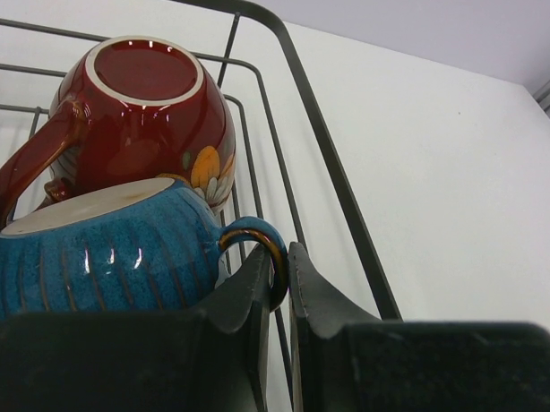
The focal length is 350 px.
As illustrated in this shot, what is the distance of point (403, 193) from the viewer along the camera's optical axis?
34.0 cm

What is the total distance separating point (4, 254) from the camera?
10.7cm

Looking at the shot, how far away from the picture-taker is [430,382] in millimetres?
30

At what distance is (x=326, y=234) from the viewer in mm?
282

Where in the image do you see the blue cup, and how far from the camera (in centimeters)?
(102, 250), 10.9 centimeters

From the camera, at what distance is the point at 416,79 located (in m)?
0.486

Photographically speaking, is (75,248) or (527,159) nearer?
(75,248)

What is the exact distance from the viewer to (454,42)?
0.523 metres

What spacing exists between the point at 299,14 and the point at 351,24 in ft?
0.251

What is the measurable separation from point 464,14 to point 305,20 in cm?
22.7

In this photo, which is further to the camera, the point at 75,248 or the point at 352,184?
the point at 352,184

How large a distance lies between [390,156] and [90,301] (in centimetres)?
32.5

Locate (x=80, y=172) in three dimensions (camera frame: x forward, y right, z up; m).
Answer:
(0.162, -0.091, 0.016)

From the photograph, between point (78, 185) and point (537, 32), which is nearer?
point (78, 185)

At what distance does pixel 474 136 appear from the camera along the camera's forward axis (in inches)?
17.59

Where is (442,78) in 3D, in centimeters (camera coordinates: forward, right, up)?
(51.7, 25.1, 19.1)

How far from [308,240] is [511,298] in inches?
7.58

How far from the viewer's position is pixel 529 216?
38.4 cm
